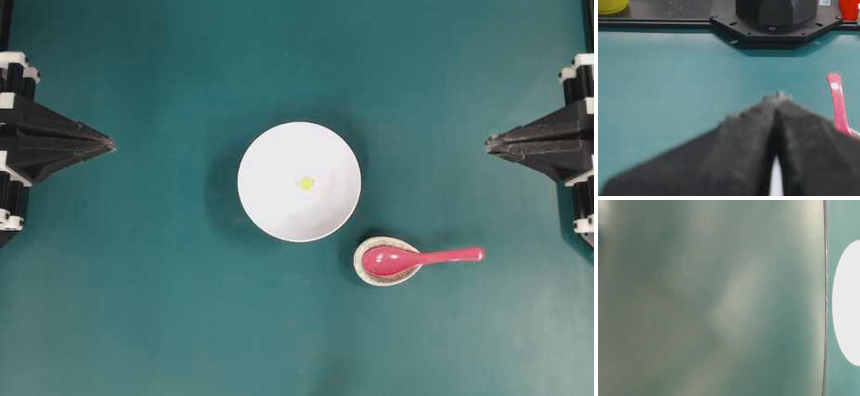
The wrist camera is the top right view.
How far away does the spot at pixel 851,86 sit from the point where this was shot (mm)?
681 mm.
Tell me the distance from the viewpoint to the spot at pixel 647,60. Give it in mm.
748 mm.
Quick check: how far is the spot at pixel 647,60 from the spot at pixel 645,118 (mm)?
137 mm.
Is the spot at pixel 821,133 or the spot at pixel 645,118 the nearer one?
The spot at pixel 821,133.
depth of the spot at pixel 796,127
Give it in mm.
97 mm.
